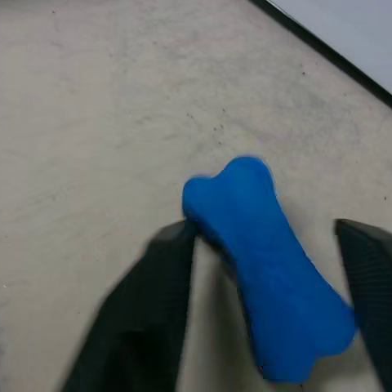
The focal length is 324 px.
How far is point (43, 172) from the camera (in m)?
0.135
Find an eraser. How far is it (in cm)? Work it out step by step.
Pixel: (269, 278)
Edge pixels: (223, 169), (315, 359)
Size in the image = sqrt((315 - 223)^2 + (359 - 169)^2) = 211 px
True size: about 6.8 cm
Distance = focal length * true size / size in the image = 324 * 6.8 / 211 = 10.4 cm
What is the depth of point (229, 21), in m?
0.195
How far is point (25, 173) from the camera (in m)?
0.134
